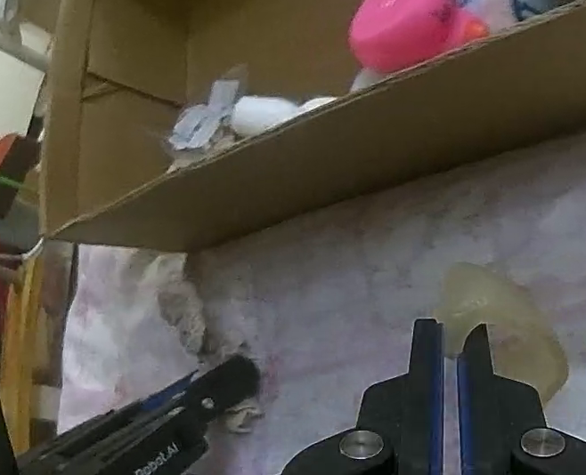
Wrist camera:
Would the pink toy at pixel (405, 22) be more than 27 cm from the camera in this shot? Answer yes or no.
No
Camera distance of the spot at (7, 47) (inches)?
99.2 in
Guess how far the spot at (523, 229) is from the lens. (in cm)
17.7 cm
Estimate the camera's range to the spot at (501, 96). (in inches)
5.9 in
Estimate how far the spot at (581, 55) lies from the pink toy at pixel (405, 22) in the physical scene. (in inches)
2.5 in
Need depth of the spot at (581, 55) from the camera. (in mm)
126 mm
